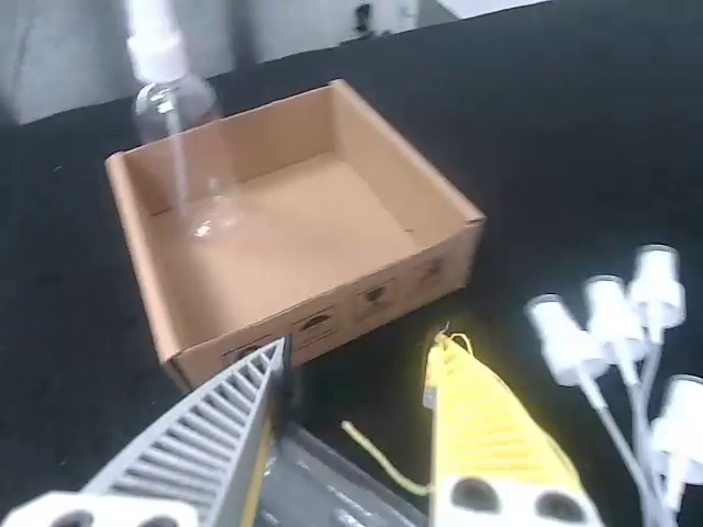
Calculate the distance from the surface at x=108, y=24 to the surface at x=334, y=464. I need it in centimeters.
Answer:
47.3cm
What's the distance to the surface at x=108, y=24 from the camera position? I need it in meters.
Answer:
0.490m
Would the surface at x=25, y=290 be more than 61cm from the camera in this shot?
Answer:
no
